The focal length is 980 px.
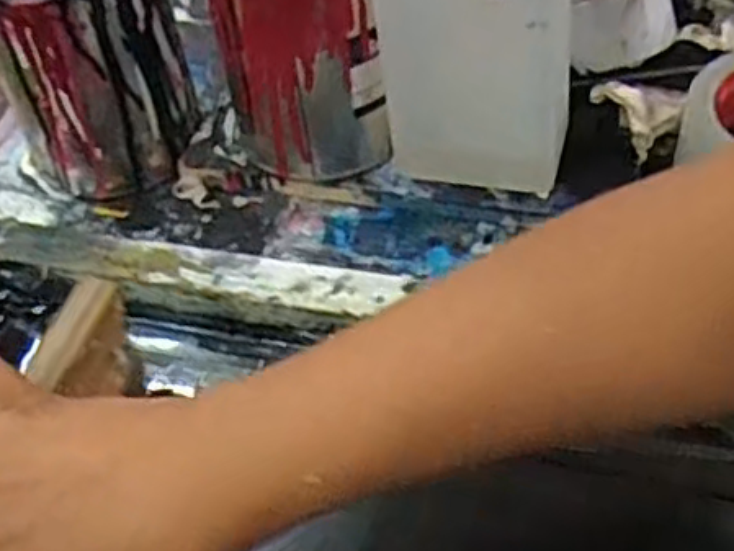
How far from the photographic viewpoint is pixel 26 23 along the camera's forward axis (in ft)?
1.74

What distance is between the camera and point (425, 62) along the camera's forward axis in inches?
20.31

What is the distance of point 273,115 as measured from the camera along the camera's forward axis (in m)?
0.56

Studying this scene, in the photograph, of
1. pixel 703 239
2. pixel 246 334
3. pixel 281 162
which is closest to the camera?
pixel 703 239

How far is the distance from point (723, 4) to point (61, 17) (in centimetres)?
41.2

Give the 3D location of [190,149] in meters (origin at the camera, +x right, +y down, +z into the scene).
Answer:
(-0.111, -0.079, 0.620)

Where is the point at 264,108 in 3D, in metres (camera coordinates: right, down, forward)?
(-0.058, -0.095, 0.556)

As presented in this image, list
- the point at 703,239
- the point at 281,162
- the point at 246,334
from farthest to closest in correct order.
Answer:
the point at 281,162
the point at 246,334
the point at 703,239

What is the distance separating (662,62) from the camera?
1.902 ft

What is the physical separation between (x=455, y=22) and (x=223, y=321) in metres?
0.20

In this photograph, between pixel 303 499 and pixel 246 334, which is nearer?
pixel 303 499

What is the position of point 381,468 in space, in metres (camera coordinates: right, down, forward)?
(0.005, 0.063, 0.327)

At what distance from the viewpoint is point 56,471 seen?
0.34 m

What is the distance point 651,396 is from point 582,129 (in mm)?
279

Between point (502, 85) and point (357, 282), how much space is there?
5.10 inches

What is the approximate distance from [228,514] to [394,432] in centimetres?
6.2

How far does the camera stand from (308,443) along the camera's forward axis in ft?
1.08

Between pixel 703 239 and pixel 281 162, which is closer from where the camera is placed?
pixel 703 239

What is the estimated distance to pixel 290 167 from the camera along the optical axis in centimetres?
58.4

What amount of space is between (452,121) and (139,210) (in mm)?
206

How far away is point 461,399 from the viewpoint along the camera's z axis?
0.32 metres

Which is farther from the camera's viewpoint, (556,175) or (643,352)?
(556,175)

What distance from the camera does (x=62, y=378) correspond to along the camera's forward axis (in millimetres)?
421
